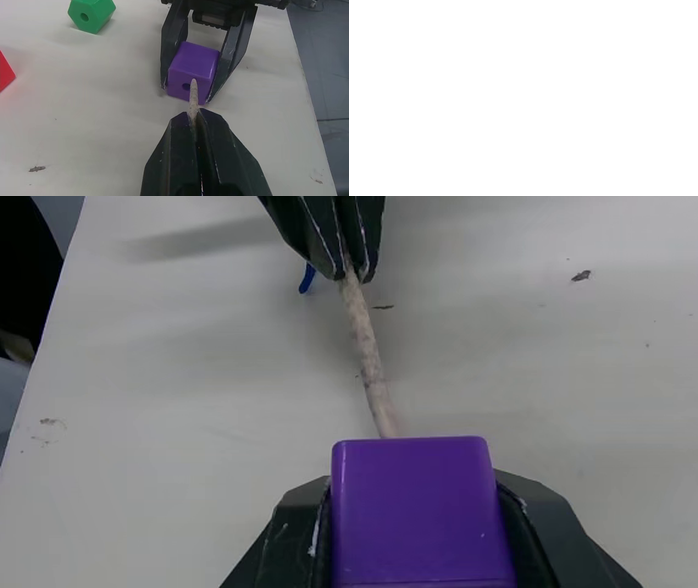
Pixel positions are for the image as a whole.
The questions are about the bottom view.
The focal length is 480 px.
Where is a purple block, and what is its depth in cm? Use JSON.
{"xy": [421, 531], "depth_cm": 7.5}
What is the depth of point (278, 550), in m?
0.068
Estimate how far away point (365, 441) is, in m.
0.086
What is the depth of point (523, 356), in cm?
12.5
